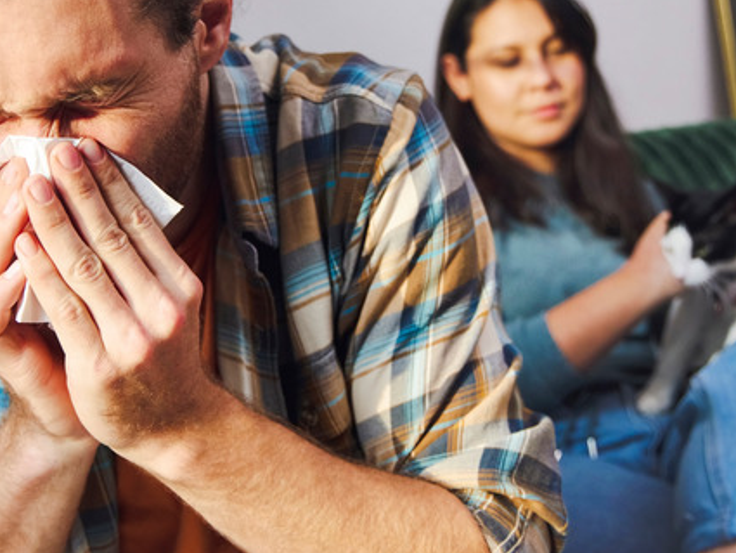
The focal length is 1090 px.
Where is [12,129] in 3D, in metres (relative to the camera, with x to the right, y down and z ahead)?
(-0.24, -0.10, 0.73)

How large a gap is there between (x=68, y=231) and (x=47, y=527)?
0.85 feet

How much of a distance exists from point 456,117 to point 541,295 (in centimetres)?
30

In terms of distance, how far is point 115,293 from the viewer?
0.68 metres

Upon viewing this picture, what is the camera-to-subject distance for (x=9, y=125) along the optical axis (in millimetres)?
731

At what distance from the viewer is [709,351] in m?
1.59

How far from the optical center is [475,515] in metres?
0.81

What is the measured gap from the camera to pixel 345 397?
899mm

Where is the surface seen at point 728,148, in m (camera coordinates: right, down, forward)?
(0.68, -0.24, 2.11)

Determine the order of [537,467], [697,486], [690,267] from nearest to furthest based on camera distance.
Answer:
[537,467], [697,486], [690,267]

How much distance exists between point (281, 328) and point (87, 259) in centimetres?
27

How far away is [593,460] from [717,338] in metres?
0.37

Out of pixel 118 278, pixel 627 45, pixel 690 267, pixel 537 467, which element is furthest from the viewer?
pixel 627 45

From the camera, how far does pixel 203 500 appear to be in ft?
2.44

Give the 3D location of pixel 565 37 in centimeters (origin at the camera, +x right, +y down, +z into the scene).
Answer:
(28, -35, 160)

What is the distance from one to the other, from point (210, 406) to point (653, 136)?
59.3 inches

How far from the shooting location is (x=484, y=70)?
1.59 meters

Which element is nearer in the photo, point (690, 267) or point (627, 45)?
point (690, 267)

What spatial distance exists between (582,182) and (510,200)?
0.45 ft

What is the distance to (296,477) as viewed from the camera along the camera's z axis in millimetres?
759

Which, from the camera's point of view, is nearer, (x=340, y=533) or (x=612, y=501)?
(x=340, y=533)

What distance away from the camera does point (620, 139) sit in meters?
1.68

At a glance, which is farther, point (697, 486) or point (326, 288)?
point (697, 486)
